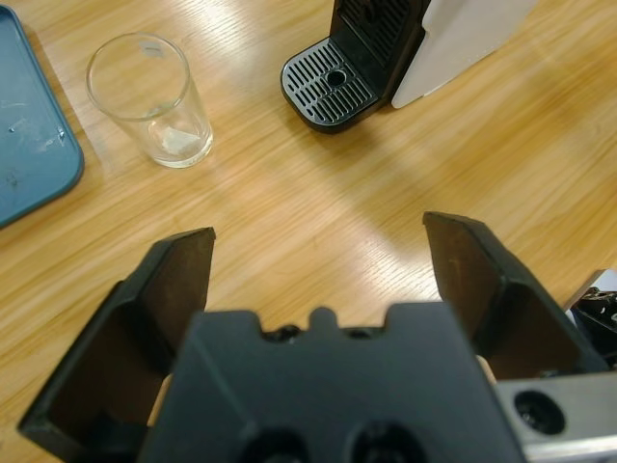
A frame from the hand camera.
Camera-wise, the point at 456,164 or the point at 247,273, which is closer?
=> The point at 247,273
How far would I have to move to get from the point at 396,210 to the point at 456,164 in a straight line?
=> 3.5 inches
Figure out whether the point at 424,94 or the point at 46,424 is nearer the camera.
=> The point at 46,424
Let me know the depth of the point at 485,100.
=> 12.9 inches
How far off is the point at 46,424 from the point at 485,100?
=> 16.7 inches
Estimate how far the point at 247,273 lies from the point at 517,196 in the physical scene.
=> 11.8 inches
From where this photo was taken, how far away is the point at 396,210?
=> 11.6 inches
